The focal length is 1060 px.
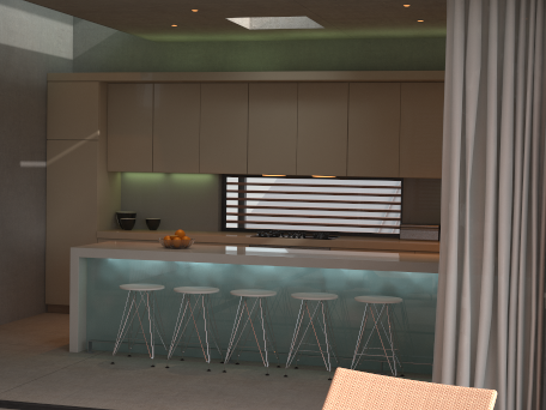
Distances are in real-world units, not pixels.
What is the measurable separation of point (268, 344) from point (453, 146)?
9.90 feet

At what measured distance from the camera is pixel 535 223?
626 cm

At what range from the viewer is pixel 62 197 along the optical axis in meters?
11.3

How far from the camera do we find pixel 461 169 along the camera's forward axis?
651cm

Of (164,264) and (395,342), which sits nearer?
(395,342)

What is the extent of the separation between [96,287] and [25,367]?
1079mm

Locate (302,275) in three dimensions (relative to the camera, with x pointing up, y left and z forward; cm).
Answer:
(-57, -24, 867)

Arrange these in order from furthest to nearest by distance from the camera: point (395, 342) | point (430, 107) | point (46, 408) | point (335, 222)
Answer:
point (335, 222) → point (430, 107) → point (395, 342) → point (46, 408)

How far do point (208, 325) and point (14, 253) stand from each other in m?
3.09

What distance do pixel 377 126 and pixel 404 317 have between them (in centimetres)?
270

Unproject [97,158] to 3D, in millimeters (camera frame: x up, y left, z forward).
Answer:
(486, 1852, 11142)

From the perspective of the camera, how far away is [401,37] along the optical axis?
1081 cm

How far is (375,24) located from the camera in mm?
9830

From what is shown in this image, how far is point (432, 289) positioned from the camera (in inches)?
331

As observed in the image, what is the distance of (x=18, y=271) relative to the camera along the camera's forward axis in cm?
1078

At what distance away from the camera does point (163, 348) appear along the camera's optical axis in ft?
29.6

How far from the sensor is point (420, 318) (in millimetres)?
8433

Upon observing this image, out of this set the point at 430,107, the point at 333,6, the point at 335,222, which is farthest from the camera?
the point at 335,222

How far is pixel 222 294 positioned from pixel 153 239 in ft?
7.62

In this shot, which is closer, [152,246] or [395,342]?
[395,342]

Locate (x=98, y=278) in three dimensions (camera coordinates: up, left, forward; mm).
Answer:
(-638, 1510, 9143)

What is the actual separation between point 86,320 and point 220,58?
11.7 ft

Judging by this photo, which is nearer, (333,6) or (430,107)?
(333,6)
